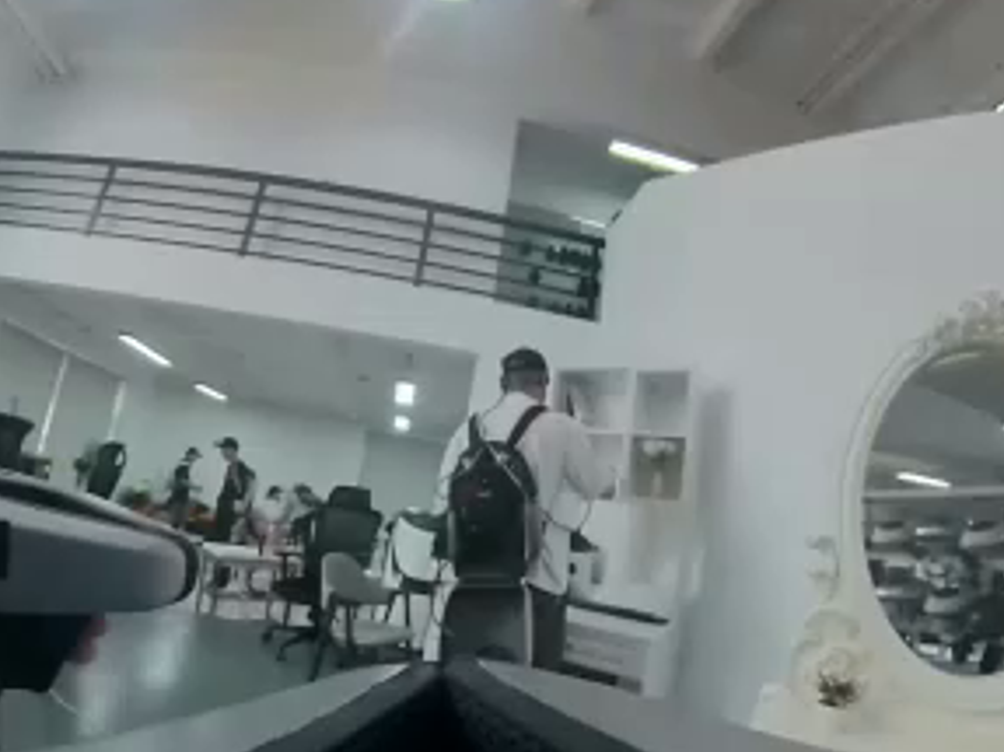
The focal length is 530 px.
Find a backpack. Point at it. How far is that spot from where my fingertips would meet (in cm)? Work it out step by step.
Where the fingertips would meet: at (431, 644), depth ~ 10.7 cm
Backpack: at (488, 540), depth ~ 168.6 cm
Ahead = object depth - fingertip depth = 168.6 - 10.7 = 157.9 cm
Right of the fingertips ~ 8.5 cm
Down from the fingertips ~ 41.7 cm
Straight-line distance = sqrt(ahead**2 + right**2 + down**2) = sqrt(157.9**2 + 8.5**2 + 41.7**2) = 163.5 cm
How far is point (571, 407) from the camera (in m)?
2.623
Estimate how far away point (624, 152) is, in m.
4.819
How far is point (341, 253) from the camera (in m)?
4.201
